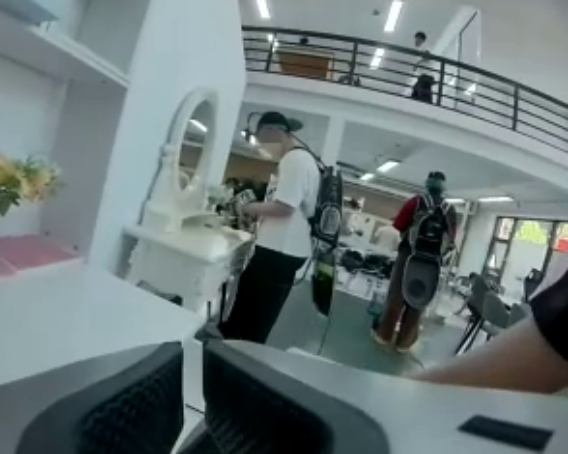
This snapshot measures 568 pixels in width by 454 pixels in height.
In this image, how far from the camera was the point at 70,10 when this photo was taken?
536 millimetres

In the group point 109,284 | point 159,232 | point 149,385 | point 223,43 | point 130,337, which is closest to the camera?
point 149,385

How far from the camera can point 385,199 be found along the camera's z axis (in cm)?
584.4

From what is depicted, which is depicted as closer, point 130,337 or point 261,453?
point 261,453

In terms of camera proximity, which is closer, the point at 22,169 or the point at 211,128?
the point at 22,169

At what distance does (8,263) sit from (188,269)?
0.79 m

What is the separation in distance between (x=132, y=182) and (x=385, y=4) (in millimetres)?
5155

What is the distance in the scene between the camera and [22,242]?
1.871ft

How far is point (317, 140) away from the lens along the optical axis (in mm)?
4128

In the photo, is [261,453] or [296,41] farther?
[296,41]

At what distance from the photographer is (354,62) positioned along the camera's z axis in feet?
13.12

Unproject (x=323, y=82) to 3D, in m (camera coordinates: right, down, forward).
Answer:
(0.626, -1.963, 3.880)

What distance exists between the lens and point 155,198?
133.9 centimetres

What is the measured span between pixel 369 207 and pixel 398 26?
10.766 ft

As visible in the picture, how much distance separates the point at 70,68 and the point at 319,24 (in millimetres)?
5266

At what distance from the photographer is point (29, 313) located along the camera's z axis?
1.227 feet

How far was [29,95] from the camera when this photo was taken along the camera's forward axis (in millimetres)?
515

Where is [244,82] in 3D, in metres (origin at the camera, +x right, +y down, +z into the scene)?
(-0.289, -1.257, 2.361)

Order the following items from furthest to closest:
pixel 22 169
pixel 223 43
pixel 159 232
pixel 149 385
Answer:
pixel 223 43
pixel 159 232
pixel 22 169
pixel 149 385

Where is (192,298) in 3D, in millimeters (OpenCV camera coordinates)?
(-387, 321, 1222)

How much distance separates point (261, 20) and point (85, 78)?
5.13 metres

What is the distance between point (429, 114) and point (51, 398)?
4.65 m

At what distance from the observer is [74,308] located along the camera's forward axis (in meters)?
0.46
